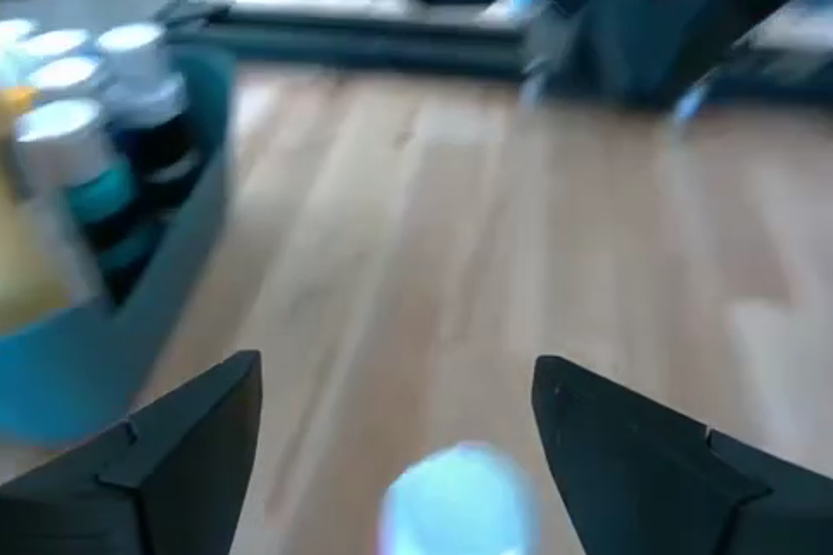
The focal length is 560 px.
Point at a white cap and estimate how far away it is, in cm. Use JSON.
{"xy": [61, 132], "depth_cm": 19.4}
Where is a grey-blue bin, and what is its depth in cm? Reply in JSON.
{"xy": [38, 384], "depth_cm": 18.6}
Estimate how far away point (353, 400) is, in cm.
23.3
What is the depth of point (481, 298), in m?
0.272
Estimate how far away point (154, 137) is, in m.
0.270
